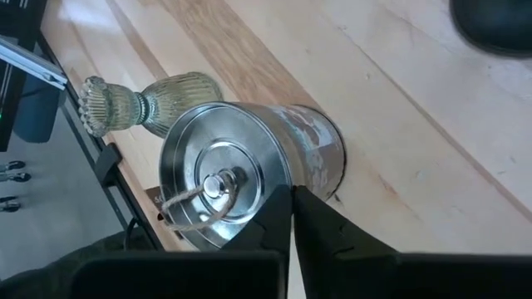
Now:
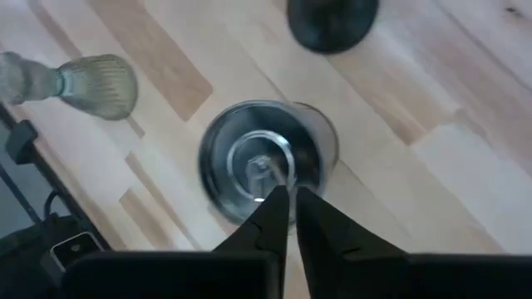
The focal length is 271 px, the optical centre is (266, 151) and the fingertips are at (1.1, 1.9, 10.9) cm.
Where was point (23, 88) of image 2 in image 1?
[107, 118]
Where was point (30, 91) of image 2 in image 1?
[114, 121]
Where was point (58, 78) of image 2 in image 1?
[142, 104]
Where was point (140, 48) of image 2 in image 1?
[230, 62]
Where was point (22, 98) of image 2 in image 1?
[105, 129]
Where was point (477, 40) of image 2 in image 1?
out of view
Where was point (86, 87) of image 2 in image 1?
[169, 111]
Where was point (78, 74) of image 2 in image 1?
[162, 97]
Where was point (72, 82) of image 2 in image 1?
[155, 107]
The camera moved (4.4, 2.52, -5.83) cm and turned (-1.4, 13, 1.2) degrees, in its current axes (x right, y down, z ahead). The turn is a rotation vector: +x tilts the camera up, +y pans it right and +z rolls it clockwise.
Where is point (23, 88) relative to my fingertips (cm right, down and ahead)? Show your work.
In image 1: (107, 118)
Lens distortion: small
With the camera's turn undone = (107, 118) rotated by (1.4, -13, -1.2) degrees = (8, 109)
Disparity in y = 109 - 88 = 21 px
Pixels from centre = 109 - 151 = -42 px
Depth = (focal length * move down - pixels from centre * move ahead) / disparity = (271 * 2.52 - (-42) * (-5.83)) / 21 = (682.92 - 244.86) / 21 = 438.06 / 21 = 20.9 cm
Right of the camera: about -19.0 cm
Down from the camera: about -4.9 cm
From the fingertips = (right, down, depth) - fingertips = (-19.0, -4.9, 20.9) - (1.1, 1.9, 10.9) = (-20.1, -6.8, 10.0) cm
Between the fingers? no
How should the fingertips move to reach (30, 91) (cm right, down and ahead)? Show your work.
In image 1: (114, 121)
Lens distortion: small
With the camera's turn undone = (114, 121) rotated by (1.4, -13, -1.2) degrees = (18, 113)
Disparity in y = 113 - 91 = 22 px
Pixels from centre = 113 - 151 = -38 px
Depth = (focal length * move down - pixels from centre * move ahead) / disparity = (271 * 2.52 - (-38) * (-5.83)) / 22 = (682.92 - 221.54) / 22 = 461.38 / 22 = 21.0 cm
Right of the camera: about -18.5 cm
Down from the camera: about -4.7 cm
From the fingertips = (right, down, depth) - fingertips = (-18.5, -4.7, 21.0) - (1.1, 1.9, 10.9) = (-19.6, -6.6, 10.1) cm
Between the fingers? no
